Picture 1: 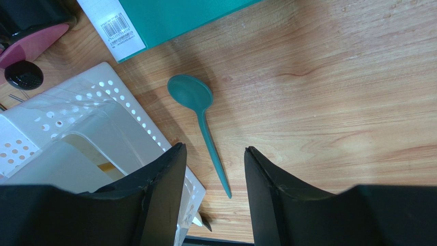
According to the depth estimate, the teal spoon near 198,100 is 201mm from the camera.
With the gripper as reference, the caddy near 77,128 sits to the left.
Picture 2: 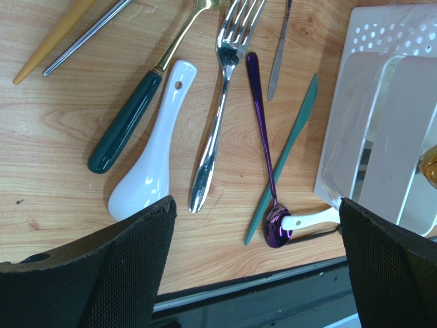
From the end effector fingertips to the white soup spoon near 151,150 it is 113mm.
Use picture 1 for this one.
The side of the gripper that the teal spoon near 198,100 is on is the left.
